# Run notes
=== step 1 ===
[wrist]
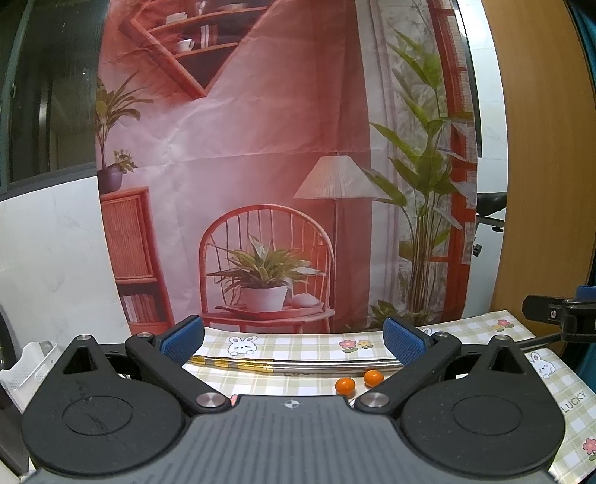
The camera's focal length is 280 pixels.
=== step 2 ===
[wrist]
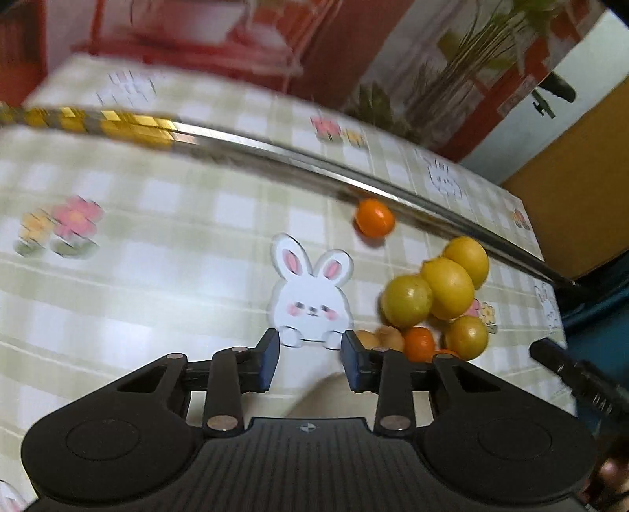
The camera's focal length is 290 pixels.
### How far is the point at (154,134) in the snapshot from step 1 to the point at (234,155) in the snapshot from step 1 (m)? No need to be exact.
0.27 m.

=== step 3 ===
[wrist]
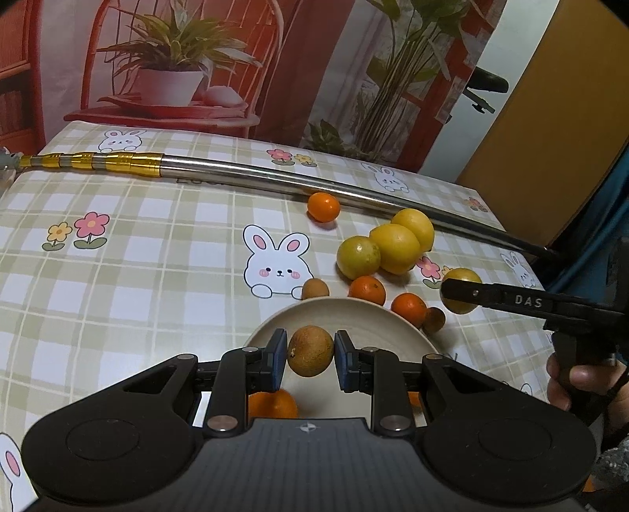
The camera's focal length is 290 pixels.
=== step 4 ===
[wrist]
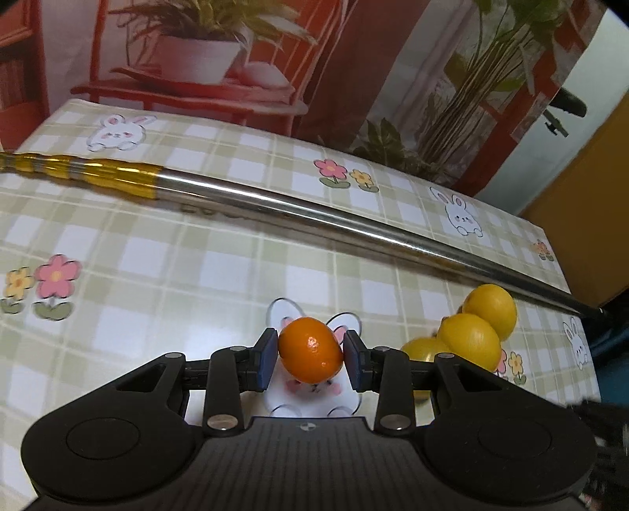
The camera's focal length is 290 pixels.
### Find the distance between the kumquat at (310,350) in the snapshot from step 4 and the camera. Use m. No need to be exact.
0.15 m.

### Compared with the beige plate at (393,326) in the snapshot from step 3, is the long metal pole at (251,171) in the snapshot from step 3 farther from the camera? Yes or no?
Yes.

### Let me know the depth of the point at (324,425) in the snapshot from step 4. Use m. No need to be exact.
0.06 m.

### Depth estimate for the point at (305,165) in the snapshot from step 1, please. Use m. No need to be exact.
0.76 m.

